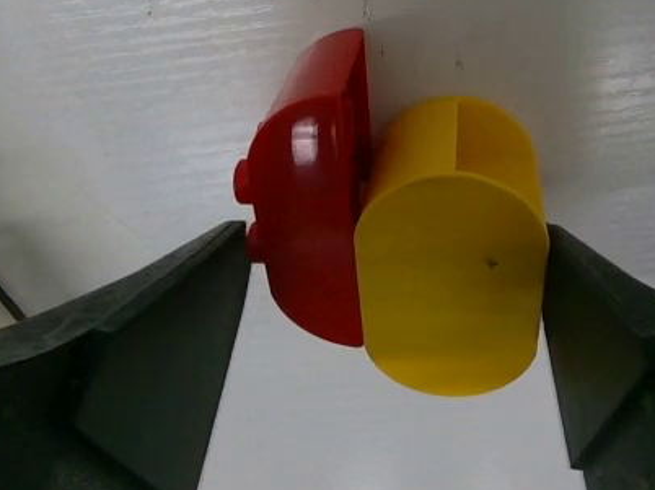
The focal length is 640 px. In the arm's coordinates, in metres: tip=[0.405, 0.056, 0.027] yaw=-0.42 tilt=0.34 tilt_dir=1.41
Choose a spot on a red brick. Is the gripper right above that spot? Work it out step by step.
Red brick: pixel (307, 191)
Spot straight below the gripper: (390, 238)
Gap right in the image: about -0.012 m
Gap up in the image: about 0.025 m
Image right, in the arm's axes = (cos(yaw), sin(yaw)) = (cos(-0.42), sin(-0.42)) = (0.913, -0.408)
Image up, in the arm's axes = (-sin(yaw), cos(yaw)) = (0.408, 0.913)
Move = gap right * image right + gap up * image up = -0.012 * (0.913, -0.408) + 0.025 * (0.408, 0.913) = (-0.001, 0.028) m
New position = tip + move = (0.405, 0.056) + (-0.001, 0.028) = (0.404, 0.084) m
Length of the move = sqrt((-0.001)^2 + 0.028^2) = 0.028 m
Lined up (within 0.02 m)? 0.028 >= 0.02, so no
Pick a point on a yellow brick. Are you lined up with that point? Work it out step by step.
Yellow brick: pixel (453, 243)
Spot straight below the gripper: (390, 238)
Gap right in the image: about 0.016 m
Gap up in the image: about 0.017 m
Image right, in the arm's axes = (cos(yaw), sin(yaw)) = (cos(-0.42), sin(-0.42)) = (0.913, -0.408)
Image up, in the arm's axes = (-sin(yaw), cos(yaw)) = (0.408, 0.913)
Move = gap right * image right + gap up * image up = 0.016 * (0.913, -0.408) + 0.017 * (0.408, 0.913) = (0.022, 0.009) m
New position = tip + move = (0.405, 0.056) + (0.022, 0.009) = (0.427, 0.065) m
Length of the move = sqrt(0.022^2 + 0.009^2) = 0.024 m
Lined up (within 0.02 m)? 0.024 >= 0.02, so no
